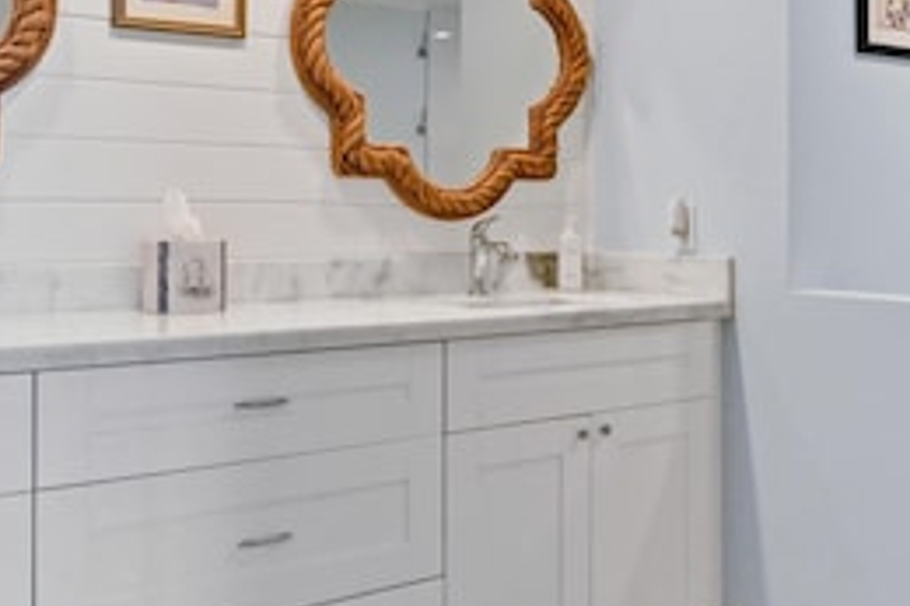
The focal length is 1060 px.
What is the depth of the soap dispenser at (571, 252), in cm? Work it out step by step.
Edge pixels: (571, 214), (571, 292)
Actual size ≈ 22.1 cm
Apparent size = 292 - 214 = 78 px
Depth = focal length × actual size / apparent size = 1060 × 22.1 / 78 = 300.3 cm
